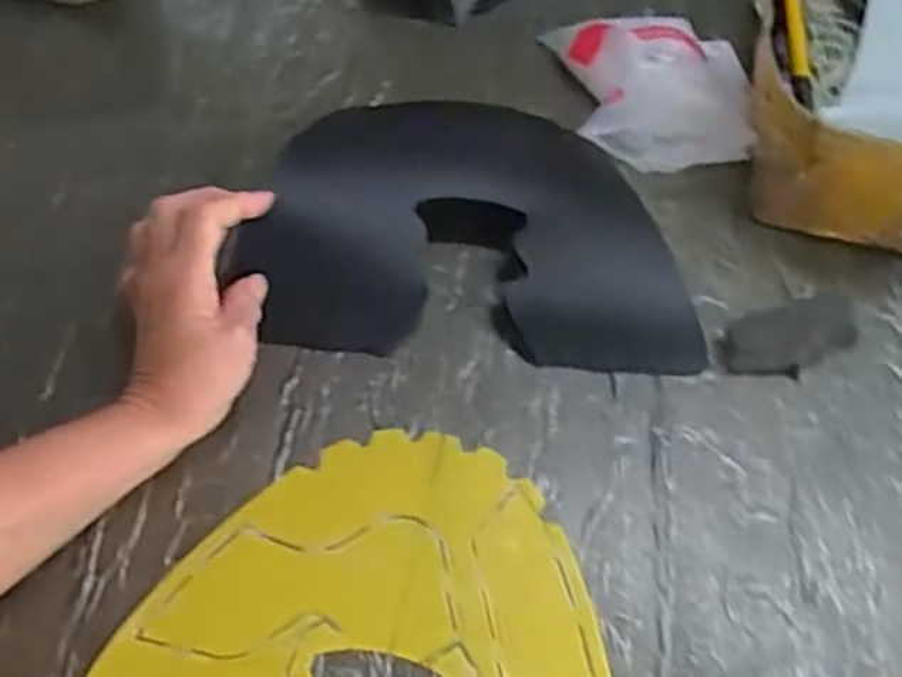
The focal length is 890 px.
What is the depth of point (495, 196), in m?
0.52
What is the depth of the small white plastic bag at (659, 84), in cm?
61.4
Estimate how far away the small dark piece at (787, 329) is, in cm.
52.3
